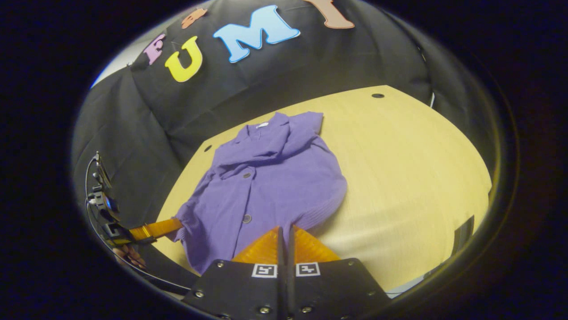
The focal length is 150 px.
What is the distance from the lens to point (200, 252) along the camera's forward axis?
0.598 ft

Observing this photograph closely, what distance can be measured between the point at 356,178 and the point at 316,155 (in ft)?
0.339

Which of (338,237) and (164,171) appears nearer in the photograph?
(338,237)

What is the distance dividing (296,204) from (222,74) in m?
0.679

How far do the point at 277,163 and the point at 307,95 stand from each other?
0.432 meters

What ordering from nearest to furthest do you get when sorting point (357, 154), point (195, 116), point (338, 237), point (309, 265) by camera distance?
point (309, 265) < point (338, 237) < point (357, 154) < point (195, 116)

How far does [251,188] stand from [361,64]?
2.270 feet

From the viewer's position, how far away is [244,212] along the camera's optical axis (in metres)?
0.249

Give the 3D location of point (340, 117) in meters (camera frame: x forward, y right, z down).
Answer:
(0.396, 0.171, -0.148)

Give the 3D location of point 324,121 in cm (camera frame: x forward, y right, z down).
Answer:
(40.9, 12.3, -13.3)

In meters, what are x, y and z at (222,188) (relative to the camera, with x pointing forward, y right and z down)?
(0.333, -0.156, 0.081)

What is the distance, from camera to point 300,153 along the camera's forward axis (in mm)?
330

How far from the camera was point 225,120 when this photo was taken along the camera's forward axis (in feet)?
2.299

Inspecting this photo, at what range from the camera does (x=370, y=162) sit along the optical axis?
0.239 m

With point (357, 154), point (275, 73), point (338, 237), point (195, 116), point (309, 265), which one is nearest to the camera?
point (309, 265)

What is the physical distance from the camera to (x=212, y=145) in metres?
0.638

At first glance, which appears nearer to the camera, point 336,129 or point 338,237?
point 338,237

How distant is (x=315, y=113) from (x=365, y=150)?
0.223 meters

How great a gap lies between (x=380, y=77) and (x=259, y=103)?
23.60 inches

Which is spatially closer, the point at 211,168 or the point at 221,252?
the point at 221,252

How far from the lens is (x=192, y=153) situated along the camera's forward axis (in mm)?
892

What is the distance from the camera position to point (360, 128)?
0.322 meters

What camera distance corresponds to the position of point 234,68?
48.9 cm
